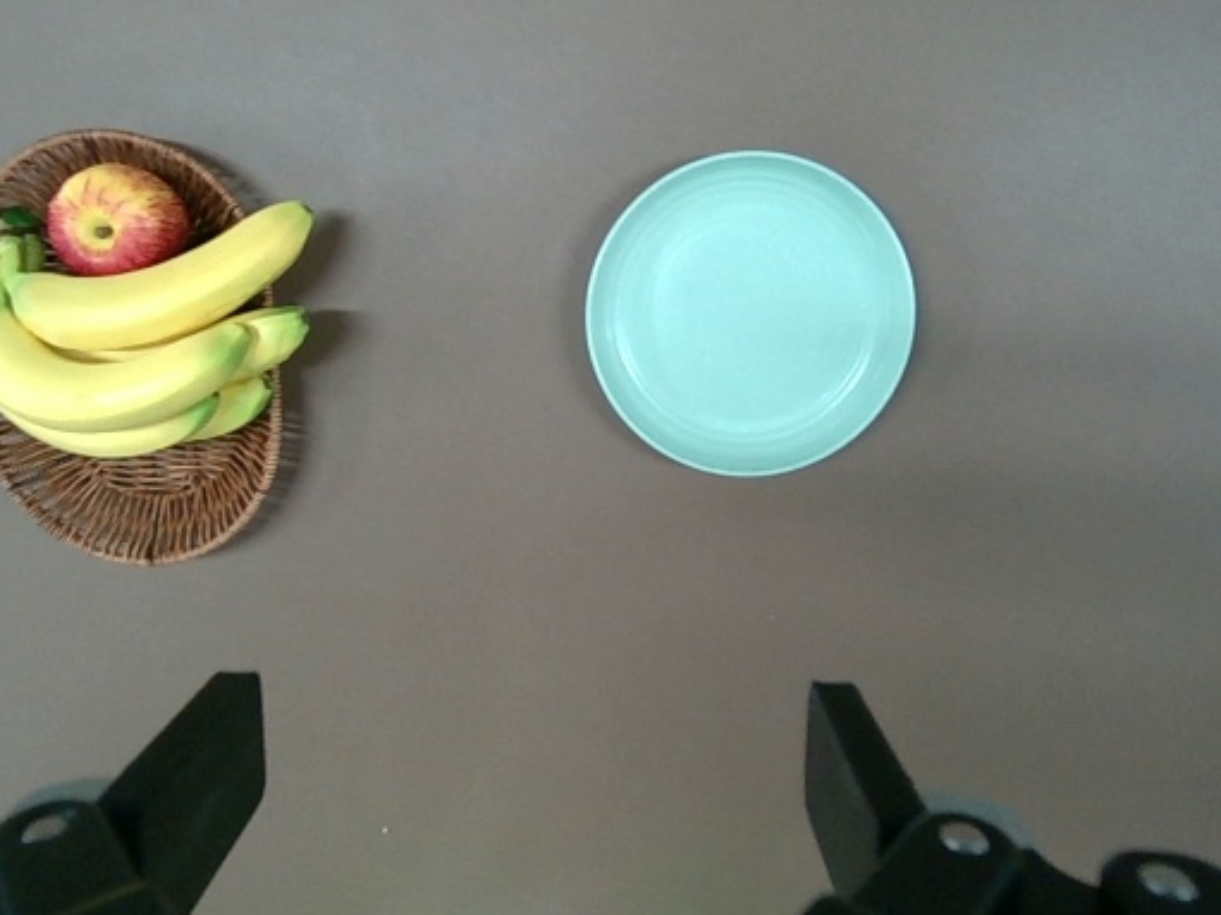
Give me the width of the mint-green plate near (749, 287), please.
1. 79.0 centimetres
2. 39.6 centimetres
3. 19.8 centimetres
3
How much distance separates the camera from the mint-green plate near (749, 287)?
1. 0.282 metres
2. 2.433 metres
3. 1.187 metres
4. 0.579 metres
4
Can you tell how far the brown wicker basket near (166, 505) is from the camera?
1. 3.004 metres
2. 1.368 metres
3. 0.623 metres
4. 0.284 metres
3
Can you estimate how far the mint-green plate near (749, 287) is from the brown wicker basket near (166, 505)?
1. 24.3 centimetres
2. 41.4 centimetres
2
